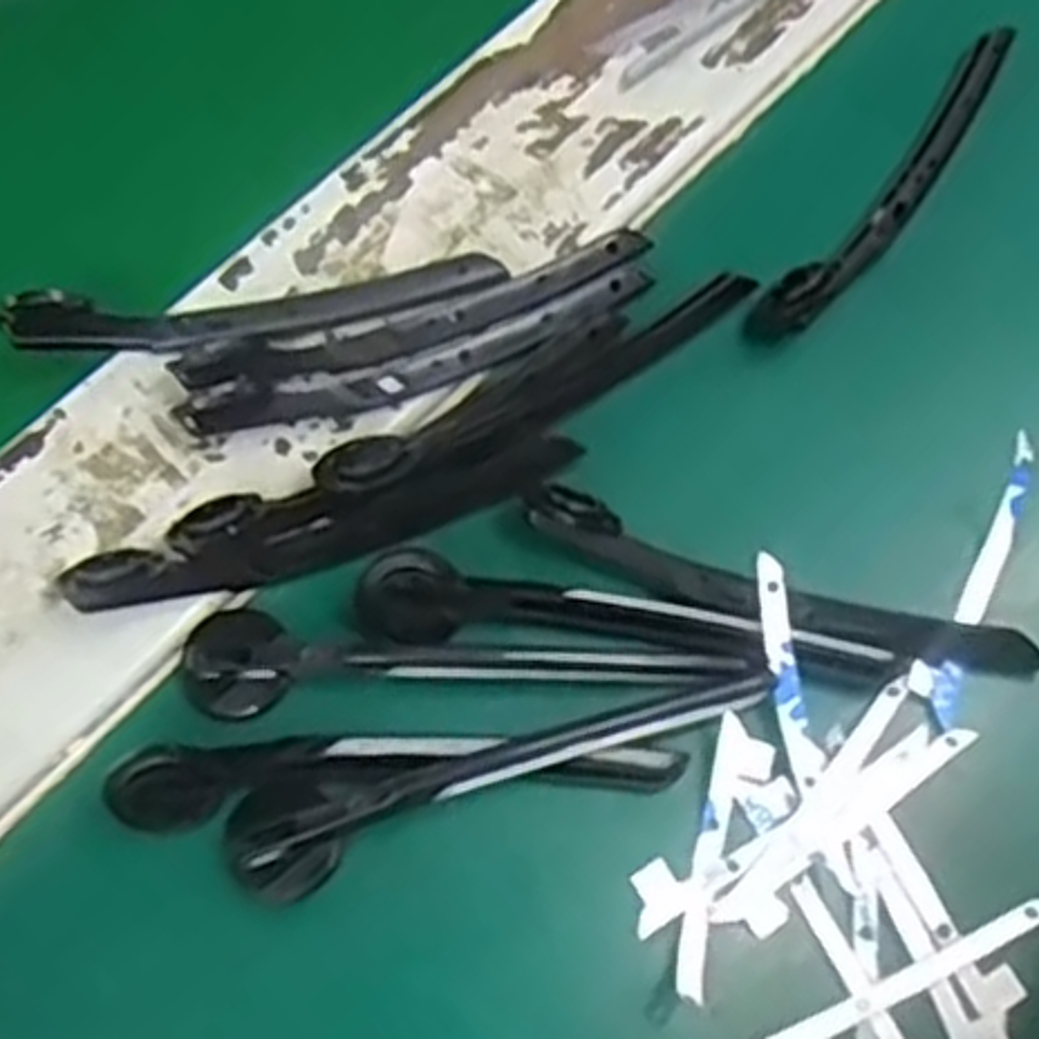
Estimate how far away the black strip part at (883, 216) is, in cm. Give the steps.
Endpoints: (1015, 37), (757, 344)
True size ~ 6.3 cm
Apparent size = sqrt((1015 - 757)**2 + (344 - 37)**2) = 401 px
Focal length ~ 1420 px
Distance = focal length * true size / apparent size = 1420 * 6.3 / 401 = 22.3 cm
